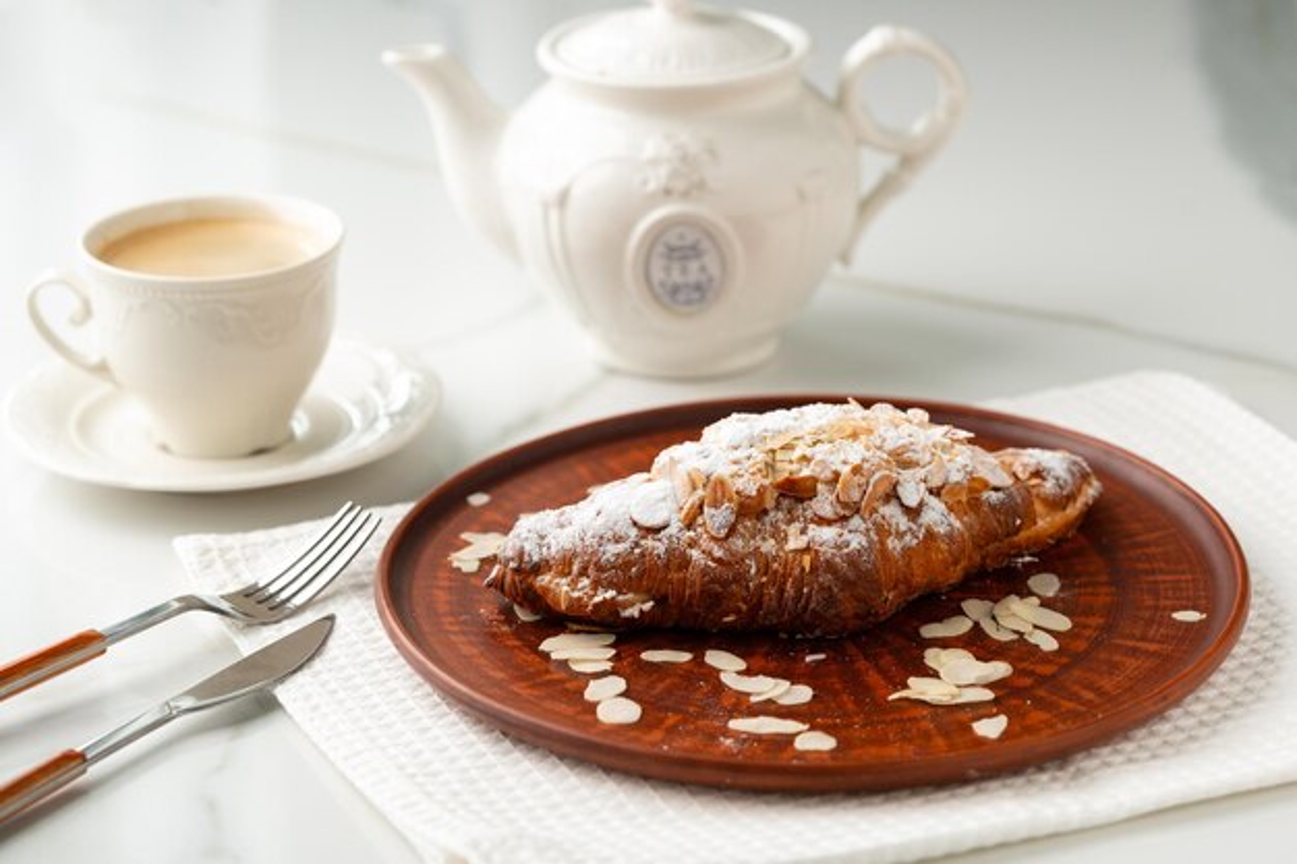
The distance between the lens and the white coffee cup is 102.0 cm.
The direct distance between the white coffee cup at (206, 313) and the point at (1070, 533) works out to 30.4 cm.
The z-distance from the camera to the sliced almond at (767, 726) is 83.9 cm.
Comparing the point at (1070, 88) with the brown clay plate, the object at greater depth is the point at (1070, 88).
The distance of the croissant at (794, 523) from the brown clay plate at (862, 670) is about 5.1 cm.
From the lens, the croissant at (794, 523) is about 89.4 cm away.
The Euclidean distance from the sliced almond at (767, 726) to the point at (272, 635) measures 17.2 cm.
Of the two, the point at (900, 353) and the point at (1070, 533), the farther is the point at (900, 353).
